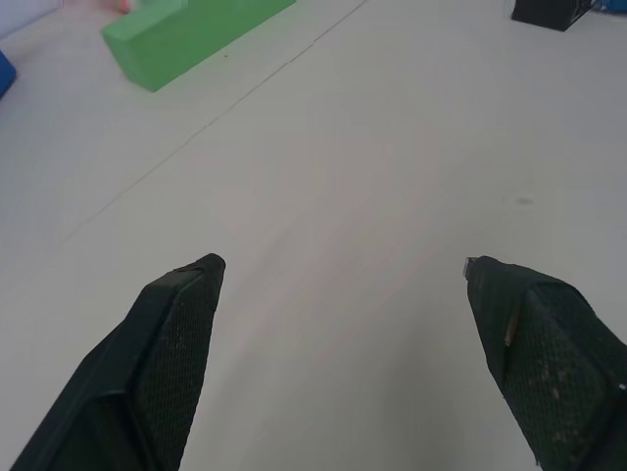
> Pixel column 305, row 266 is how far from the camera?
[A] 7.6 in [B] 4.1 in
[A] 7.6 in
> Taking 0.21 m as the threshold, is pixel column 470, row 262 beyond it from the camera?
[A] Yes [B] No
[B] No
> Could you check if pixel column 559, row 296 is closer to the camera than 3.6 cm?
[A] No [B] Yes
[A] No
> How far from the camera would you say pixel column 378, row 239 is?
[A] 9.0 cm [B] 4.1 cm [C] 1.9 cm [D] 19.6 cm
[D] 19.6 cm
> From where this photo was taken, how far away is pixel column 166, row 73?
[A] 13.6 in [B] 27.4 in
[A] 13.6 in
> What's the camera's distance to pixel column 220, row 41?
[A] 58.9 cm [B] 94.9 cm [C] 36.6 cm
[C] 36.6 cm
